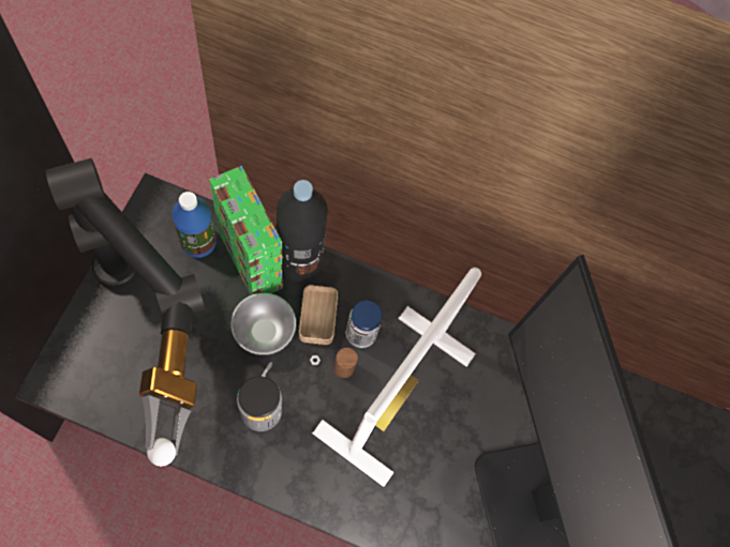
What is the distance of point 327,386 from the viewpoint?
1.479 meters

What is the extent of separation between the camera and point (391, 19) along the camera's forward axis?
1.351 metres

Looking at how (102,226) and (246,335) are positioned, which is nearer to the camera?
(102,226)

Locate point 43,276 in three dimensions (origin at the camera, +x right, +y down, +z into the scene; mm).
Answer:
(-742, 7, 1806)

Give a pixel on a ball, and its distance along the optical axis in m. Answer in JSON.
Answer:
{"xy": [161, 452], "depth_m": 1.211}

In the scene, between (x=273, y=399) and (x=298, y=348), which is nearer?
(x=273, y=399)

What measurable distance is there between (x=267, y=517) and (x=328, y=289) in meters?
1.017

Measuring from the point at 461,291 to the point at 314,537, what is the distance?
131.5cm

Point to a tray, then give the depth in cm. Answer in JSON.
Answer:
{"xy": [318, 315], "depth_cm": 152.7}

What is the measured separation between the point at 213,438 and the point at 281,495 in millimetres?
160

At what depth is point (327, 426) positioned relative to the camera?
1.440 m

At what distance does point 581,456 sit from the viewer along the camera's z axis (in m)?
1.160

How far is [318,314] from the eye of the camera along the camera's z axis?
1527 millimetres

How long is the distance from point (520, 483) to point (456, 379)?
222mm

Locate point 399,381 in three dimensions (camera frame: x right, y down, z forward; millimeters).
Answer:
(49, 157, 1141)

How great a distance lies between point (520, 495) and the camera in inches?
56.30

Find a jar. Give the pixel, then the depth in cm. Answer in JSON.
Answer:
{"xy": [259, 404], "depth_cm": 132.8}

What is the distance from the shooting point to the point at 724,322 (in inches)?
71.60

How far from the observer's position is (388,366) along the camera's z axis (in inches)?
59.26

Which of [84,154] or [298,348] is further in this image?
[84,154]
